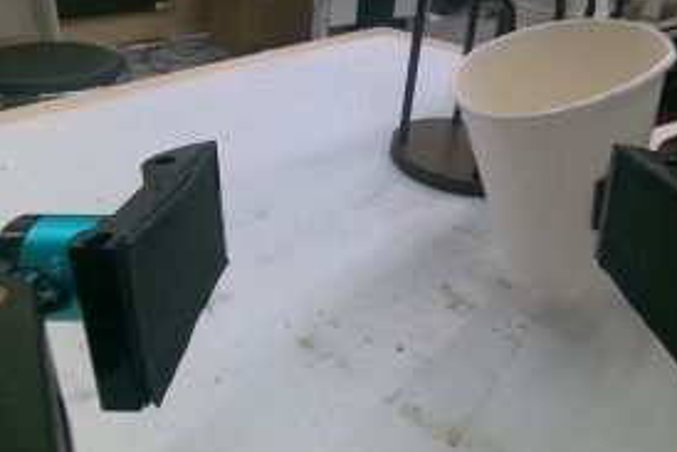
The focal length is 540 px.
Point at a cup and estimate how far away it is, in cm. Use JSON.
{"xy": [562, 154], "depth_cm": 18.6}
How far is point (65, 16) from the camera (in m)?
2.441
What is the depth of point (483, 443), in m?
0.192
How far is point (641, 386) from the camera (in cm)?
22.2
